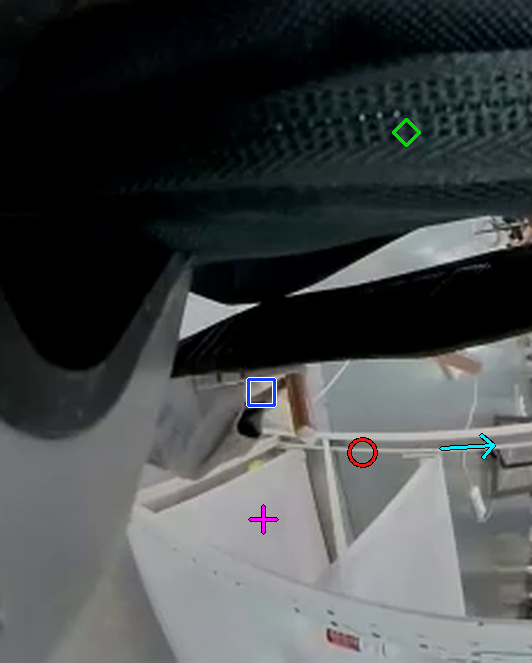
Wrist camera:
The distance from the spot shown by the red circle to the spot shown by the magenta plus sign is 374 millimetres.
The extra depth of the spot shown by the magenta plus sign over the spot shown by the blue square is 766 millimetres.
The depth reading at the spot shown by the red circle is 1076 millimetres.
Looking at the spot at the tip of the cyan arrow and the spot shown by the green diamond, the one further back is the spot at the tip of the cyan arrow.
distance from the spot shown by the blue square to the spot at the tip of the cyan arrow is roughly 726 millimetres
